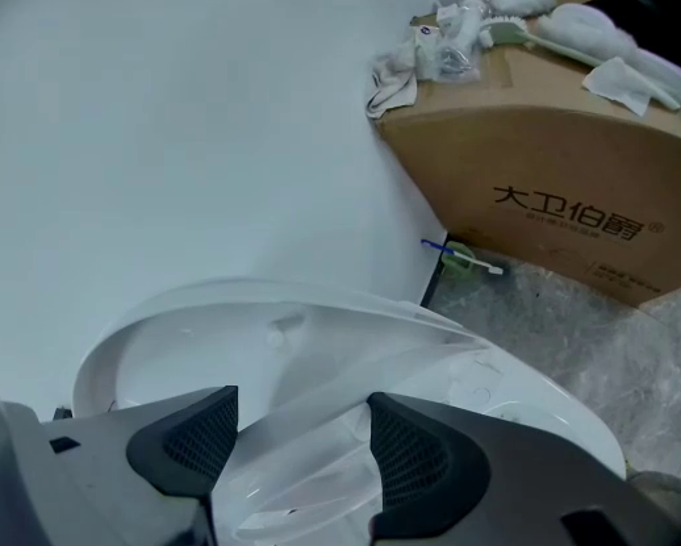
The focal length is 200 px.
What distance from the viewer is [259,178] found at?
271 mm

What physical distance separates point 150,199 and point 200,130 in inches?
4.40

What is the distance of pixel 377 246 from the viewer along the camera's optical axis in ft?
1.646

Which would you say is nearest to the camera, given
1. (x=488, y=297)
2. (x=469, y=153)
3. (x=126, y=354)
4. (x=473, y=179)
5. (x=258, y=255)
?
(x=126, y=354)

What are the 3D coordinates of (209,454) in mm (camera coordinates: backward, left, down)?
(-49, 49, 72)

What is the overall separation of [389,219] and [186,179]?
0.441 meters

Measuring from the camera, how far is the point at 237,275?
11.24 inches

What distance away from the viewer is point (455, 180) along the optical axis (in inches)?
17.48

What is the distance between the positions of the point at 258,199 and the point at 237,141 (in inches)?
3.54

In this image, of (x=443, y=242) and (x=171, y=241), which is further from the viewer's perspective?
(x=443, y=242)

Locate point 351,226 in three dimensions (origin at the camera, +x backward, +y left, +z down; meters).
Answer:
(-0.425, -0.025, -0.098)

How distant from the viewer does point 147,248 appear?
18.8cm

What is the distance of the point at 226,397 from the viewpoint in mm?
66

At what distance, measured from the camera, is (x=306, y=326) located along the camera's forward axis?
0.173 metres

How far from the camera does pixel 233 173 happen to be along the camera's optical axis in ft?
0.799

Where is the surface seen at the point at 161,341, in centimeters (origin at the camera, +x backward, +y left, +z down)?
(-10.6, 13.2, 4.9)

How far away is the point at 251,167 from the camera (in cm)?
25.9

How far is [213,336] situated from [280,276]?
0.215 meters

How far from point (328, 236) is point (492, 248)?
665mm

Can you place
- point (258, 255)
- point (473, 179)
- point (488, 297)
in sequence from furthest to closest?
1. point (488, 297)
2. point (473, 179)
3. point (258, 255)

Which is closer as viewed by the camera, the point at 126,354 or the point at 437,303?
the point at 126,354

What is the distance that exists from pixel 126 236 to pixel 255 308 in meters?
0.217
